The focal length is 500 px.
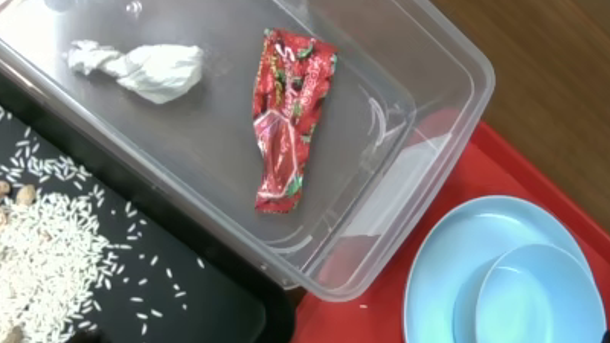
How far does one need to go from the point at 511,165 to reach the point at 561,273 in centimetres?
10.0

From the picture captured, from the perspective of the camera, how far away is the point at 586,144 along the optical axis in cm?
45.3

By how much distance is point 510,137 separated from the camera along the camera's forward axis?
429mm

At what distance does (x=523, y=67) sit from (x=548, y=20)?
0.223ft

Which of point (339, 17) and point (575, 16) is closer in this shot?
point (339, 17)

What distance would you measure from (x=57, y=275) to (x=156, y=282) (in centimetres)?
5.5

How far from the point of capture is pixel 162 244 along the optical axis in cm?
32.5

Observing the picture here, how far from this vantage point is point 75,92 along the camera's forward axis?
0.334 meters

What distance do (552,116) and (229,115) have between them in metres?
0.302

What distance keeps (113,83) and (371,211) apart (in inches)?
7.43

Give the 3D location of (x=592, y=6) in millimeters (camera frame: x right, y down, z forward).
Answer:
(298, -171, 484)

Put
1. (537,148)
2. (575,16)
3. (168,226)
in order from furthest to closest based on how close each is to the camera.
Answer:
(575,16), (537,148), (168,226)

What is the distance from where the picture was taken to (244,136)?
0.356 m

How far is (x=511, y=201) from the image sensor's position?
0.391 meters

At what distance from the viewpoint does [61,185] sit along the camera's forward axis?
1.041 ft

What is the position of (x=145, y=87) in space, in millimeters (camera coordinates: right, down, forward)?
(-99, -52, 323)

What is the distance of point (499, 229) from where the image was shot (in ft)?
1.302

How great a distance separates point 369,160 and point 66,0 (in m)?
0.234

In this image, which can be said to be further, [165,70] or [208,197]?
[208,197]

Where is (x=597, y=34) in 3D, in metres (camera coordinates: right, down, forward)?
(0.307, -0.145, 0.491)

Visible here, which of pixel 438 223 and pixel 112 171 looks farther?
pixel 438 223

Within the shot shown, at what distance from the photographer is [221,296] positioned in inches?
12.90

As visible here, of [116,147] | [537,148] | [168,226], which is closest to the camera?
[116,147]
